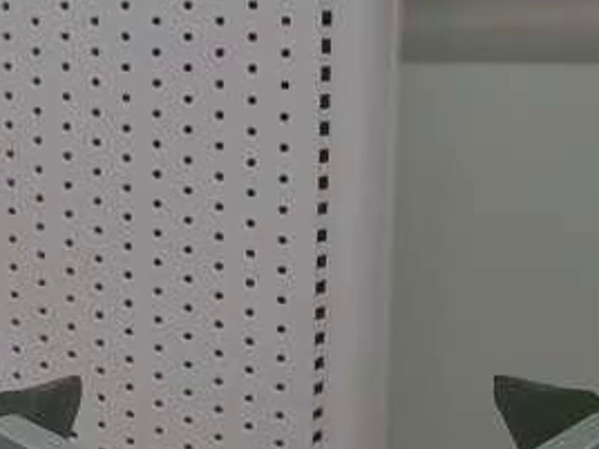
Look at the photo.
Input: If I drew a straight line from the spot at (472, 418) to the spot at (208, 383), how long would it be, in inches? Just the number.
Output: 24.1
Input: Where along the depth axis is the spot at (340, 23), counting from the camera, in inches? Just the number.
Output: 17.5
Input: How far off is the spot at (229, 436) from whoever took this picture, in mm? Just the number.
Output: 482
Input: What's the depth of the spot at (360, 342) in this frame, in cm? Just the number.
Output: 48.7
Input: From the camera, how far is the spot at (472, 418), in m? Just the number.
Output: 1.023
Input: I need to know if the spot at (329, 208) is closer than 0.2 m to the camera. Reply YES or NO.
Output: NO
